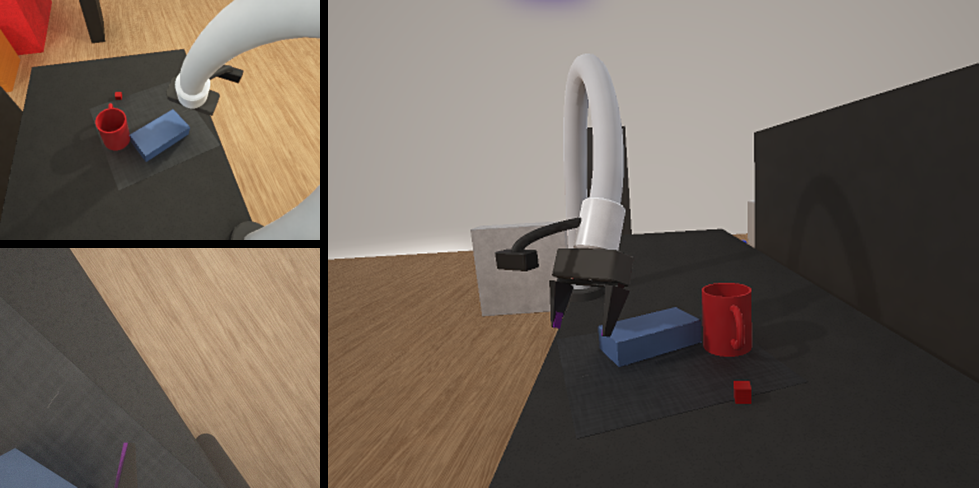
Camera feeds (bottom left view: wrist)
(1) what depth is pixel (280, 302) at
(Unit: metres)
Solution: approx. 0.746 metres
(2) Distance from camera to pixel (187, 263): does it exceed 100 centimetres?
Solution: no
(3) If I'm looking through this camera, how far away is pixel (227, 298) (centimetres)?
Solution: approx. 75.1 centimetres
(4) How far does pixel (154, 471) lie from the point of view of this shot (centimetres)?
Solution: approx. 14.0 centimetres
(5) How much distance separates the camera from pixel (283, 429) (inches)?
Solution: approx. 29.4 inches
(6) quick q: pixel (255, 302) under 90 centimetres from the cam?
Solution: yes
